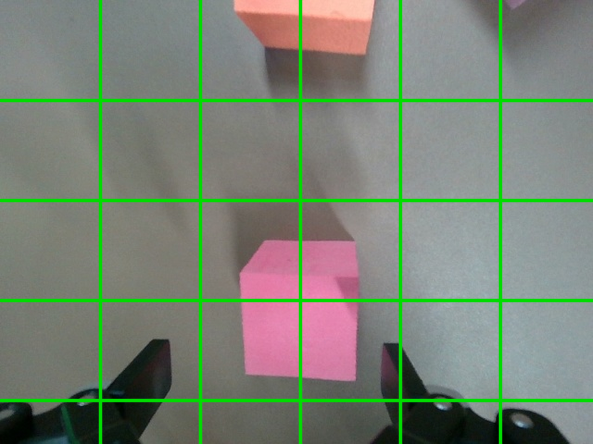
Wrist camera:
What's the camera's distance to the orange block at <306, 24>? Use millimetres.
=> about 161 mm
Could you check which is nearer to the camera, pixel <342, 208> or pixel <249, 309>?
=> pixel <249, 309>
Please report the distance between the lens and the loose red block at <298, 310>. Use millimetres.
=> about 181 mm
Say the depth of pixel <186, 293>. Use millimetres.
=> about 256 mm
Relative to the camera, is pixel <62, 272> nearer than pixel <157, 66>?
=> no
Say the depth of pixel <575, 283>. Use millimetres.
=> about 218 mm
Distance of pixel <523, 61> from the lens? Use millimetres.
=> about 195 mm
